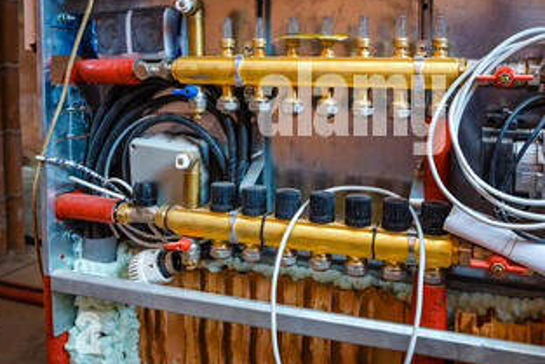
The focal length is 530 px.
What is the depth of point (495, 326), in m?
0.779
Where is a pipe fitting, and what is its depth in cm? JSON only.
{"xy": [194, 23], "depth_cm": 85.7}
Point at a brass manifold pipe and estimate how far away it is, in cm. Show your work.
Pixel: (300, 234)
Edges: (115, 213), (457, 255)
Size in the image = √((457 − 115)² + (255 − 213)²) = 345 px
Real size ≈ 48.0 cm
Depth = focal length × real size / size in the image = 530 × 48.0 / 345 = 73.7 cm
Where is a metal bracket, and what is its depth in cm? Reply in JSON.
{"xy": [343, 328], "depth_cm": 70.8}
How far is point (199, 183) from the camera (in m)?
0.815
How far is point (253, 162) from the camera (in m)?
0.847
